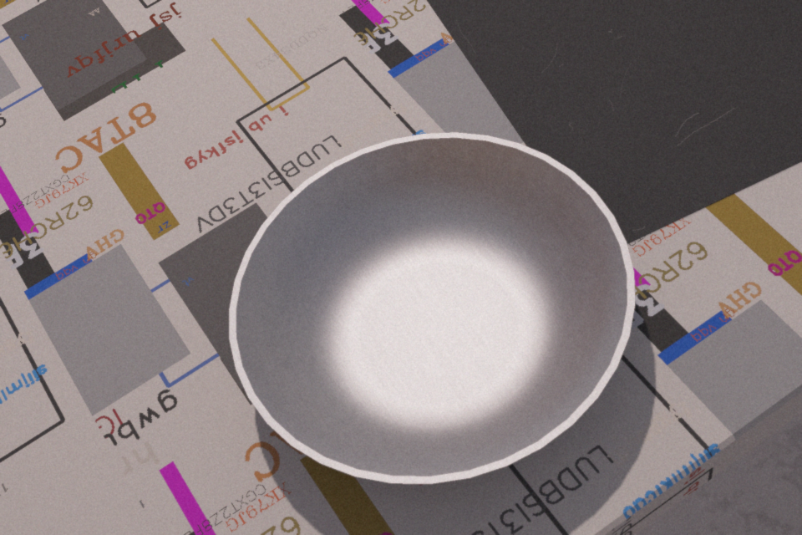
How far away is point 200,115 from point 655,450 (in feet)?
0.989

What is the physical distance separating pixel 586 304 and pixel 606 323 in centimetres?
2.0

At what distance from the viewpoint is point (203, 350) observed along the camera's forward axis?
536mm

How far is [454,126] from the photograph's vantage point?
1.918 feet

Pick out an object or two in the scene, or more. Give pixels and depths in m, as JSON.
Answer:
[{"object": "bowl", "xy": [432, 308], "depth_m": 0.523}]

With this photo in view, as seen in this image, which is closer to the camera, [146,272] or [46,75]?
[146,272]

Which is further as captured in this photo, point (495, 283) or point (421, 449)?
point (495, 283)

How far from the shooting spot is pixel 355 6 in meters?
0.644

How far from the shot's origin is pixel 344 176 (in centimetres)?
53.8

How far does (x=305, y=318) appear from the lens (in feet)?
1.715

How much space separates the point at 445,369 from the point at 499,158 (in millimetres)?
102

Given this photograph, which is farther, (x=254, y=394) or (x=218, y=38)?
(x=218, y=38)

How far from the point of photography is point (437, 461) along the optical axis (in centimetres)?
46.6

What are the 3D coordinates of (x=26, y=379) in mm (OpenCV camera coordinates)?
(-177, 53, 543)

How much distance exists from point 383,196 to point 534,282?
0.273 ft

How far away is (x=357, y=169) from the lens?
1.766 feet

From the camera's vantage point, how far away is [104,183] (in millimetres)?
603

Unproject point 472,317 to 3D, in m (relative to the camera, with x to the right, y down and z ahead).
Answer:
(0.032, 0.022, 0.517)
